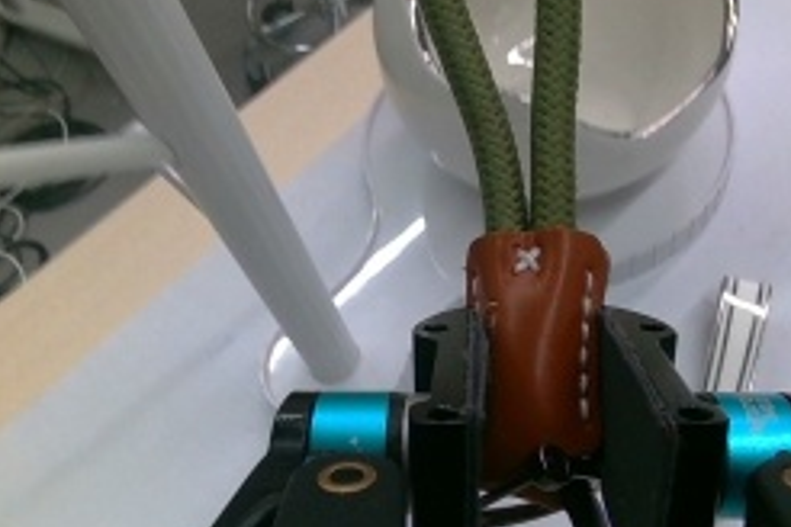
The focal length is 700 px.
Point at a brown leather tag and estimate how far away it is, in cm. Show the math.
Location: (538, 271)
Edge pixels: (535, 233), (548, 445)
Size in pixels = sqrt((548 - 535)**2 + (445 - 233)**2) = 212 px
Real size ~ 2.8 cm
Depth = focal length * real size / size in pixels = 700 * 2.8 / 212 = 9.2 cm
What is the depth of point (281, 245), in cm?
19.9
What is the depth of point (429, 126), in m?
0.251
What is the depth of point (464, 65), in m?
0.101
